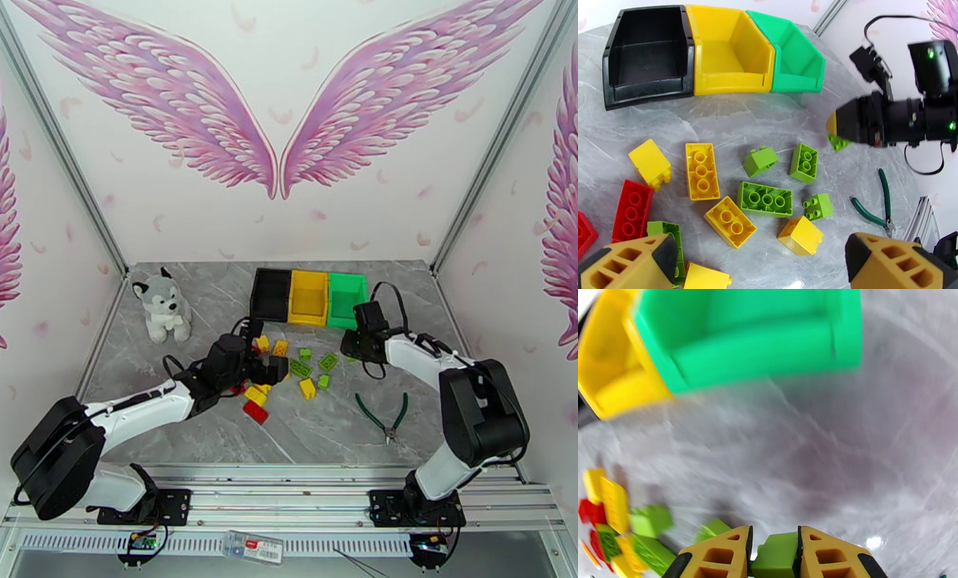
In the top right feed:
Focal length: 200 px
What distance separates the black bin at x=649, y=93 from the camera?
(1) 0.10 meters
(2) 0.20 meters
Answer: 2
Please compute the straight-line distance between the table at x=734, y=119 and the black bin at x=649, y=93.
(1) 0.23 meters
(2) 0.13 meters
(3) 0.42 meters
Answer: 2
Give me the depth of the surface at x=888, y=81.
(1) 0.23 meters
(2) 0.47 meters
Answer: 1
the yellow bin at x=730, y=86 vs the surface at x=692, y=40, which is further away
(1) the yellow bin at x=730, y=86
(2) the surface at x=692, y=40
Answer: 1
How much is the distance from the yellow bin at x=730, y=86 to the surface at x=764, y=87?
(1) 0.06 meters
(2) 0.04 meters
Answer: 1
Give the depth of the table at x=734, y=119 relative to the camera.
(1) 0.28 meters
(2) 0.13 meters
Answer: 1
